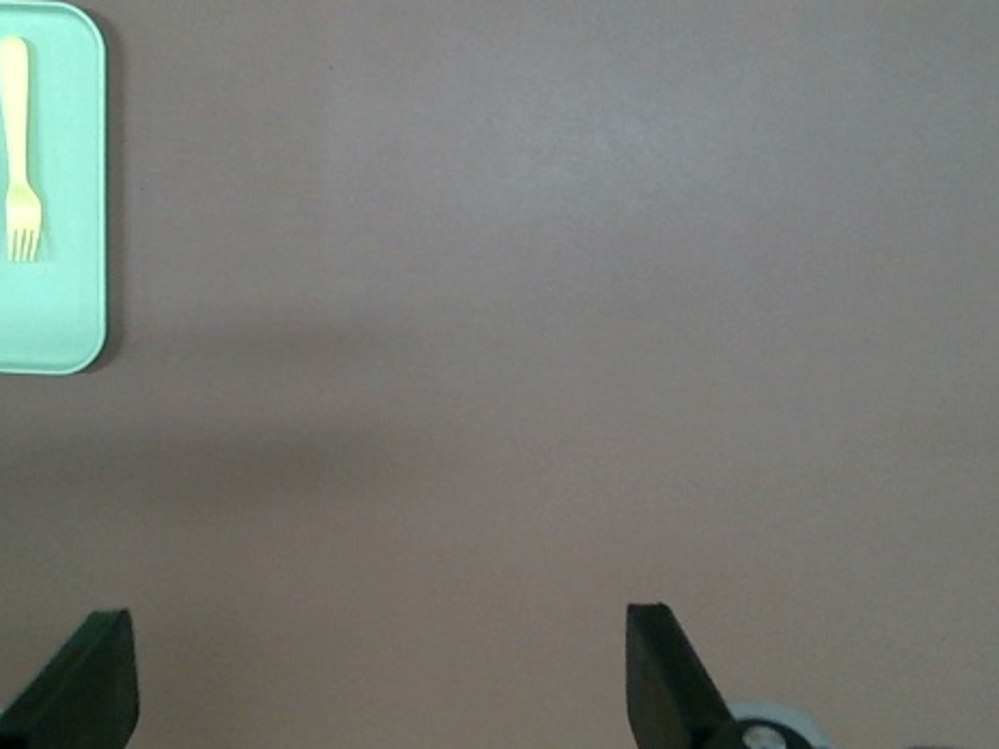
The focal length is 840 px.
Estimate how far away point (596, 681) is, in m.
0.649
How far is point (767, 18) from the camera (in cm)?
59.6
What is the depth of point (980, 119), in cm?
60.4
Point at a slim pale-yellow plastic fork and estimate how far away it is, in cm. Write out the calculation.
Pixel: (11, 52)
Endpoints: (14, 37), (26, 259)
Size in pixels = sqrt((26 - 14)^2 + (259 - 37)^2) = 222 px
Actual size: about 15.8 cm
Depth = focal length * actual size / size in pixels = 840 * 15.8 / 222 = 59.8 cm
